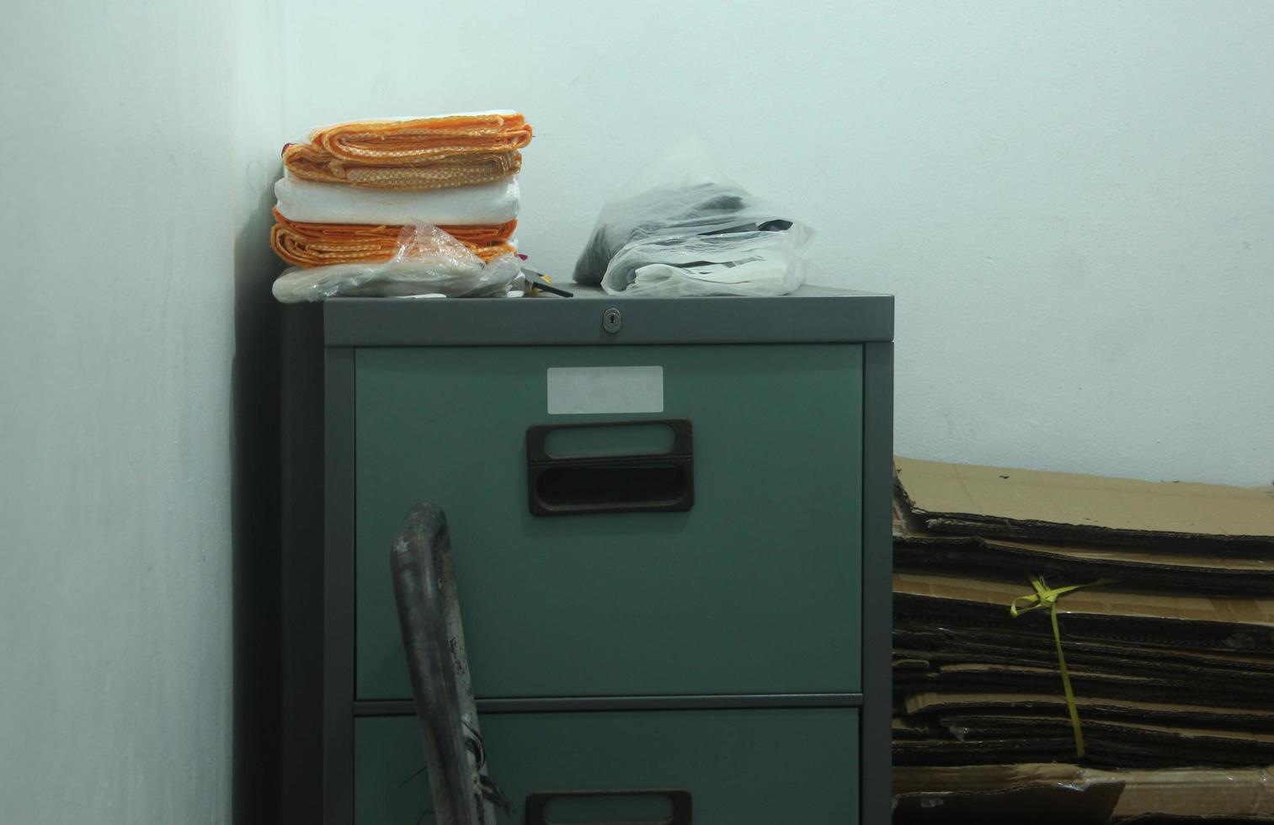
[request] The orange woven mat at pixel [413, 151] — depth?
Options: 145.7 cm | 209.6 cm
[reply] 145.7 cm
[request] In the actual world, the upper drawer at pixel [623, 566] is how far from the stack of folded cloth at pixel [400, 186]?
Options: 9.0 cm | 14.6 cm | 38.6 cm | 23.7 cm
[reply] 38.6 cm
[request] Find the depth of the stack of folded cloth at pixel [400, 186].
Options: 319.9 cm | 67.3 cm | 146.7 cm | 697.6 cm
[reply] 146.7 cm
